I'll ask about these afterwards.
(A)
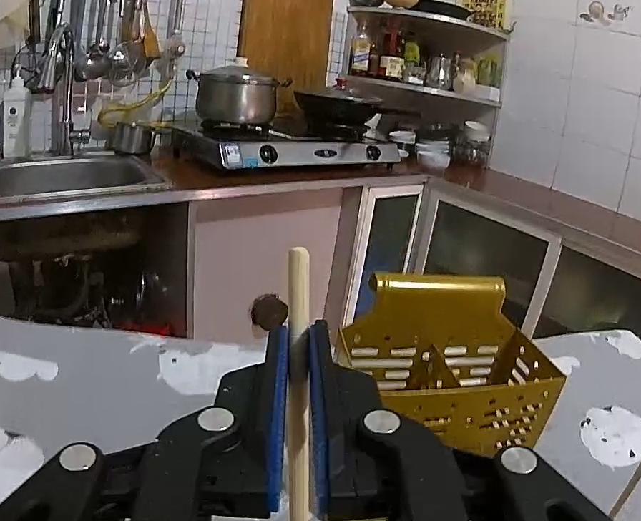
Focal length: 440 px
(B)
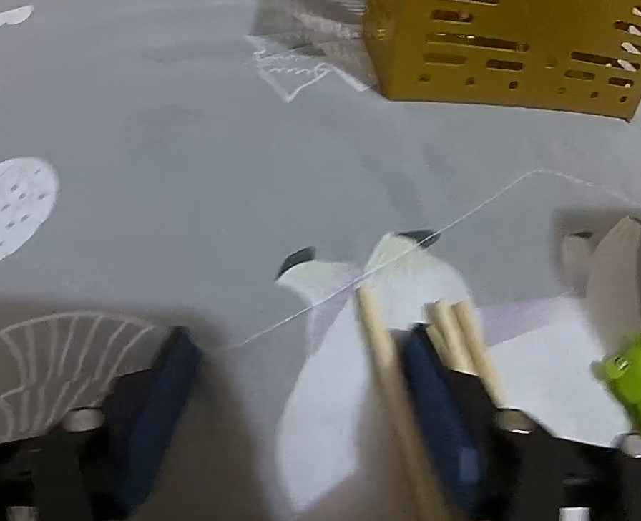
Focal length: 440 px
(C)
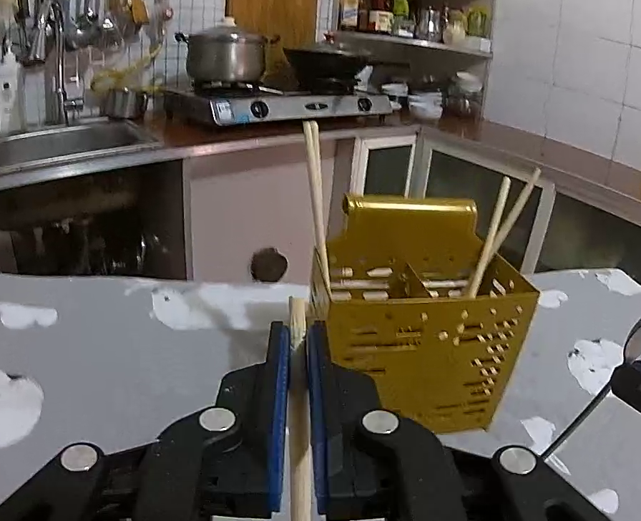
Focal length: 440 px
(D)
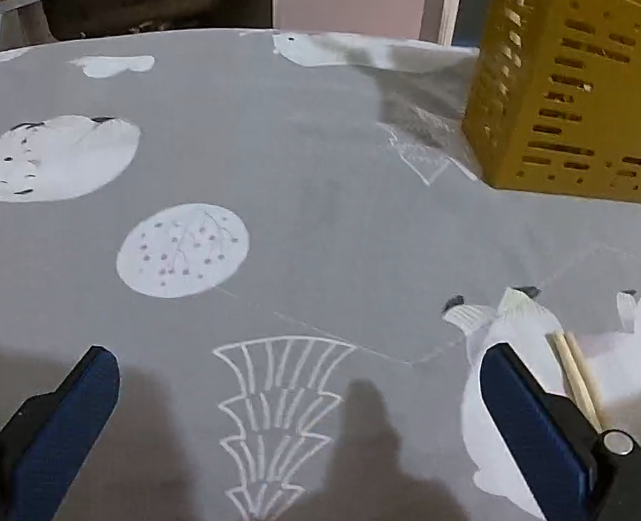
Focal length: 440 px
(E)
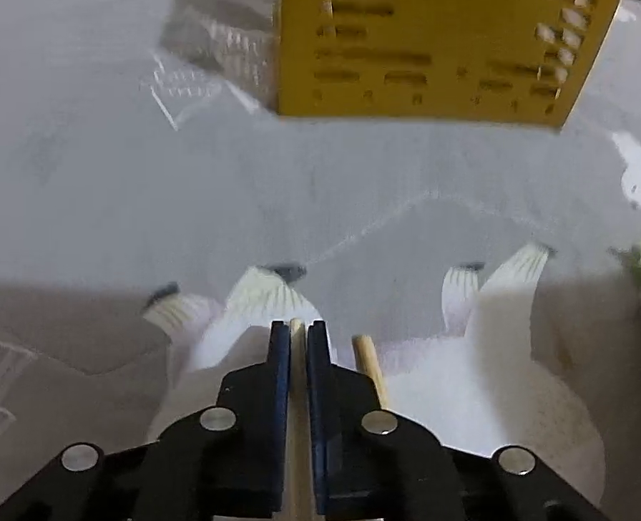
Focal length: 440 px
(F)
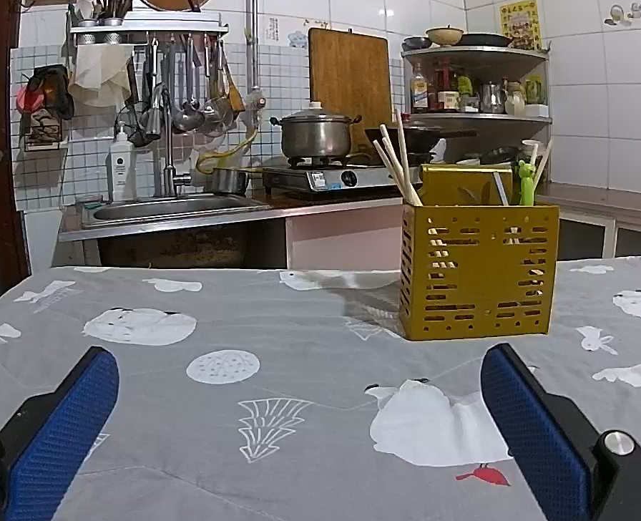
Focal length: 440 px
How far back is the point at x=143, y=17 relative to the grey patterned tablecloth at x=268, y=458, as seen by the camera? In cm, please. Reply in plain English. Around 108.7 cm, I think.
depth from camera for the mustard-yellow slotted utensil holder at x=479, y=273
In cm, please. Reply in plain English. Maybe 40.1 cm.
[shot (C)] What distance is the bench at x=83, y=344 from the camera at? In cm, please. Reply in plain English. Roughly 36.1 cm from the viewpoint.
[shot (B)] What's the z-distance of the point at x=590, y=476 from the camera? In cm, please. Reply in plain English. 6.7 cm.
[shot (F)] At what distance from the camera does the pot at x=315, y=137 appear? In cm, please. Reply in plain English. I'd estimate 143.8 cm.
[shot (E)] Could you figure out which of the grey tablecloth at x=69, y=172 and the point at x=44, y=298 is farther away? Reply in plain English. That would be the grey tablecloth at x=69, y=172.
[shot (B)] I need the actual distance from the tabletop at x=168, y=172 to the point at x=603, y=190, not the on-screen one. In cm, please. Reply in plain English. 18.0 cm or so.
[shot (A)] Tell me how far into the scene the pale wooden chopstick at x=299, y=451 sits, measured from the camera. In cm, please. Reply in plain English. Its depth is about 11.3 cm.
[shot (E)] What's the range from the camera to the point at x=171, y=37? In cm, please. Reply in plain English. The depth is 20.8 cm.
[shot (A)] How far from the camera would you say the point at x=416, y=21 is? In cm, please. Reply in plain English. Looks like 169.7 cm.
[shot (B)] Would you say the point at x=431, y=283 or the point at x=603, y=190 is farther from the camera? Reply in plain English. The point at x=603, y=190 is farther.
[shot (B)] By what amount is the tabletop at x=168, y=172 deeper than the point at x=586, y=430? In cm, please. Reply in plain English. Roughly 4.8 cm farther from the camera.
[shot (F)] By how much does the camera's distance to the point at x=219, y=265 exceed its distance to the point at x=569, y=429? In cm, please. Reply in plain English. Looks like 116.7 cm.
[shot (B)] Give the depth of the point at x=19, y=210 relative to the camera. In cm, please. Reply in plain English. About 14.2 cm from the camera.
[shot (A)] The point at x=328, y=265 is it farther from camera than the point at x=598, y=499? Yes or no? Yes.
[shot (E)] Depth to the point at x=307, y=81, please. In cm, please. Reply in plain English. 17.1 cm from the camera.
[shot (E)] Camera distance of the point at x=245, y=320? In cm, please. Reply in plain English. 13.7 cm or so.
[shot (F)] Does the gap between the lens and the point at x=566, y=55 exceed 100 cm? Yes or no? Yes.
